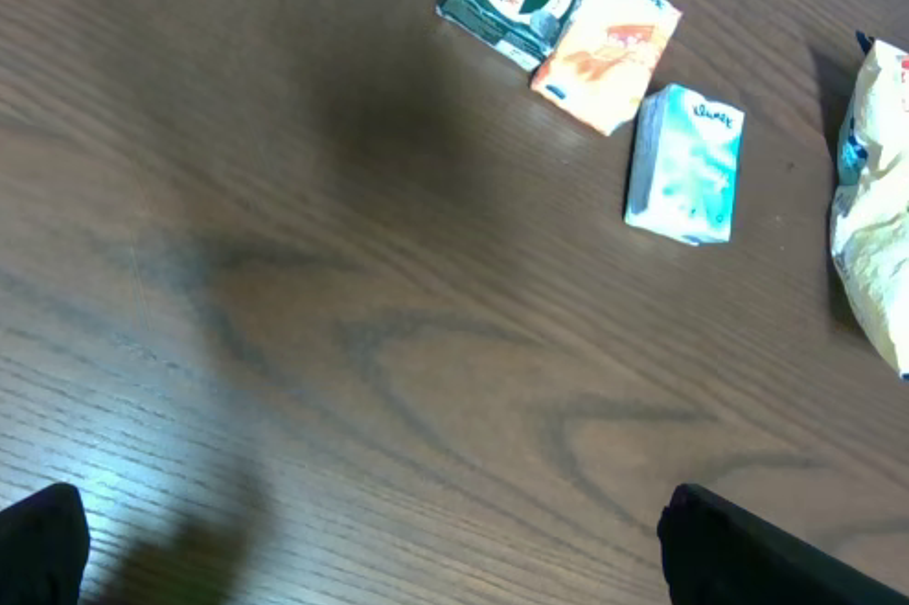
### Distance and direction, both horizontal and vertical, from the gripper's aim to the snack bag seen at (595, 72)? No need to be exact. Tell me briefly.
Roughly 12 cm right and 5 cm up.

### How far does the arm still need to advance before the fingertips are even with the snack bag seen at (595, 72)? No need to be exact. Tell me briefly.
Approximately 25 cm.

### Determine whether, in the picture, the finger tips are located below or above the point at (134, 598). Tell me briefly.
In the picture, the finger tips are above the point at (134, 598).

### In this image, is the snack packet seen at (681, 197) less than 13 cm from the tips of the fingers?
Nope

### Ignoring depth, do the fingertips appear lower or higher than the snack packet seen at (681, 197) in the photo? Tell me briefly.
In the photo, the fingertips appear lower than the snack packet seen at (681, 197).

